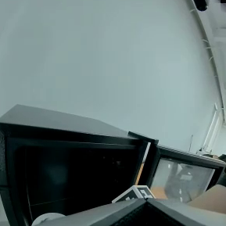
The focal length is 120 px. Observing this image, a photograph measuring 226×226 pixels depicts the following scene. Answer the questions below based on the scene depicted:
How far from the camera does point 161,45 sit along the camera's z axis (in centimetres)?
113.0

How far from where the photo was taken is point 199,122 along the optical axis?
2.136 meters

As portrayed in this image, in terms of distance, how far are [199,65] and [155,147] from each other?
2.139 meters

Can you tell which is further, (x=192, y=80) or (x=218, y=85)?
(x=218, y=85)

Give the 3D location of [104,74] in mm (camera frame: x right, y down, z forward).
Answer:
(-67, -285, 887)

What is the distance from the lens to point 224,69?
2054 mm

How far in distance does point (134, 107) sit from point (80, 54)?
622mm

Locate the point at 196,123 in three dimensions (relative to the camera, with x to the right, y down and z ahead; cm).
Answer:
(173.5, 15.3, 207.1)

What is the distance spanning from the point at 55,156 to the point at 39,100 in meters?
0.363

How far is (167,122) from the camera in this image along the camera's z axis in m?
1.451

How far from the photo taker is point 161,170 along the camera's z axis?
357 mm

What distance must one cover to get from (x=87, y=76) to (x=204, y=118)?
2.809 m

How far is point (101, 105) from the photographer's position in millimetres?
922

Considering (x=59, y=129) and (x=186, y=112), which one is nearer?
(x=59, y=129)

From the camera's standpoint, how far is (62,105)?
2.532ft

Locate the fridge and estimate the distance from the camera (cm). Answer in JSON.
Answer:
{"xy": [65, 172], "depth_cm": 53.5}

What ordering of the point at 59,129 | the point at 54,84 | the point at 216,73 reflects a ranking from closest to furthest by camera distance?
the point at 59,129, the point at 54,84, the point at 216,73

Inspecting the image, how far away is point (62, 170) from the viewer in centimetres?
52.6
